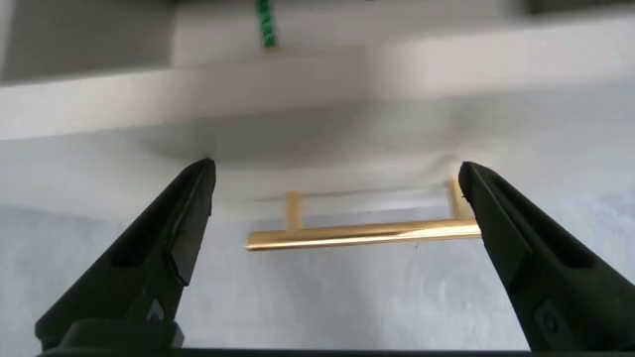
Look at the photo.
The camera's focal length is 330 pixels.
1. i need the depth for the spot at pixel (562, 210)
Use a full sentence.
The spot at pixel (562, 210) is at a depth of 22.8 inches.
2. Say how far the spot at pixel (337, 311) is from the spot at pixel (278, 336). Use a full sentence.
Measured point to point, the spot at pixel (337, 311) and the spot at pixel (278, 336) are 4.8 inches apart.
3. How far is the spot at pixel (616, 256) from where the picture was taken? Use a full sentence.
From the viewpoint of this photo, the spot at pixel (616, 256) is 21.8 inches away.
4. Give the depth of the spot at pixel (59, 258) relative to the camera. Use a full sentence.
The distance between the lens and the spot at pixel (59, 258) is 27.1 inches.
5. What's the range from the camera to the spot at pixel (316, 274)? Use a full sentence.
The depth at the spot at pixel (316, 274) is 24.5 inches.
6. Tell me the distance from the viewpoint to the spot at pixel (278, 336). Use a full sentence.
From the lens, the spot at pixel (278, 336) is about 24.1 inches away.
